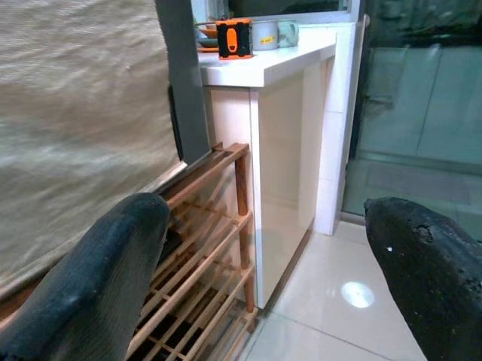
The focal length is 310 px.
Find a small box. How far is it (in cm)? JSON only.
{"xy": [235, 37], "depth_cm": 69.6}
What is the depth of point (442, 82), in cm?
100.5
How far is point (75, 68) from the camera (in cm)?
30.5
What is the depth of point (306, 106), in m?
0.846
